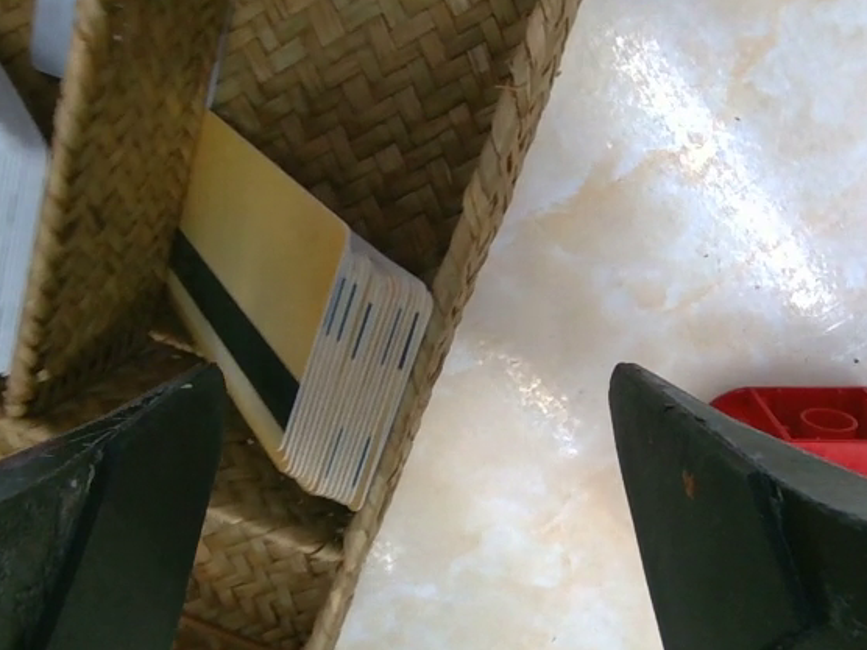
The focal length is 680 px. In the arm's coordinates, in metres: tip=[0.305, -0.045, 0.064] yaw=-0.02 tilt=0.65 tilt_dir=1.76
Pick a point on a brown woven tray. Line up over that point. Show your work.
Brown woven tray: pixel (399, 5)
Where the gripper would land: (417, 376)
Gap right in the picture ≈ -0.014 m
Gap up in the picture ≈ 0.086 m
Picture right, in the arm's axes = (cos(yaw), sin(yaw)) = (cos(-0.02), sin(-0.02)) = (1.000, -0.020)
Picture up, in the arm's axes = (-sin(yaw), cos(yaw)) = (0.020, 1.000)
Move = gap right × picture right + gap up × picture up = -0.014 × (1.000, -0.020) + 0.086 × (0.020, 1.000) = (-0.012, 0.086) m
New position = tip + move = (0.305, -0.045) + (-0.012, 0.086) = (0.293, 0.041) m
Length of the move = √((-0.012)² + 0.086²) = 0.087 m
Already lined up (within 0.02 m)? 0.087 ≥ 0.02, so no
